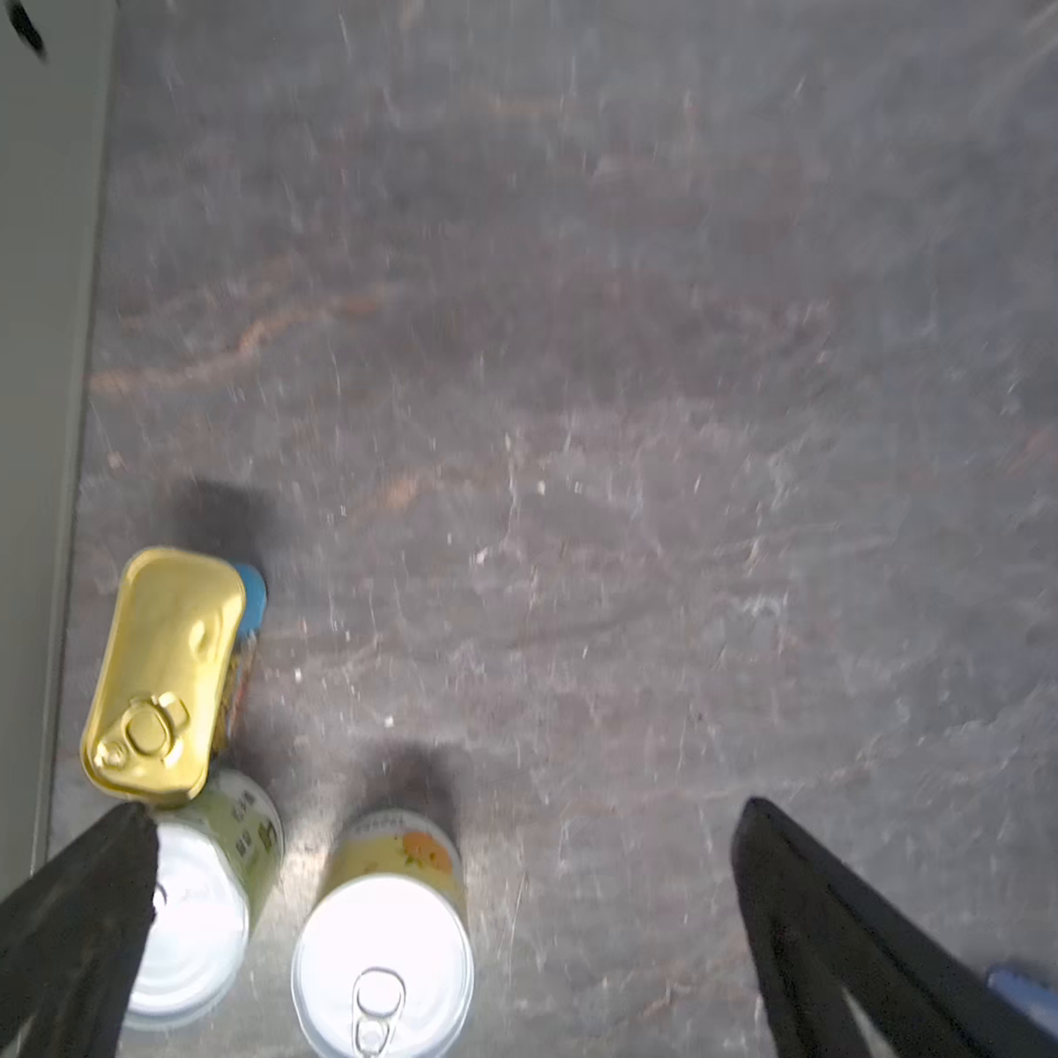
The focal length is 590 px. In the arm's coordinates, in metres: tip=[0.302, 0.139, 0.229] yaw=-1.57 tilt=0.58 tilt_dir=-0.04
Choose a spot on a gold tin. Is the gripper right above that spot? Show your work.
Gold tin: at (152, 721)
Spot straight below the gripper: (430, 658)
Offset right in the picture ≈ -0.123 m
Offset up in the picture ≈ -0.018 m
Picture right, in the arm's axes = (cos(yaw), sin(yaw)) = (cos(-1.57), sin(-1.57)) = (0.001, -1.000)
Picture up, in the arm's axes = (-sin(yaw), cos(yaw)) = (1.000, 0.001)
Move = offset right × picture right + offset up × picture up = -0.123 × (0.001, -1.000) + (-0.018) × (1.000, 0.001) = (-0.018, 0.123) m
Target = tip + move = (0.302, 0.139) + (-0.018, 0.123) = (0.284, 0.262) m
Distance to move = √((-0.018)² + 0.123²) = 0.124 m
Lined up (within 0.02 m)? 0.124 ≥ 0.02, so no
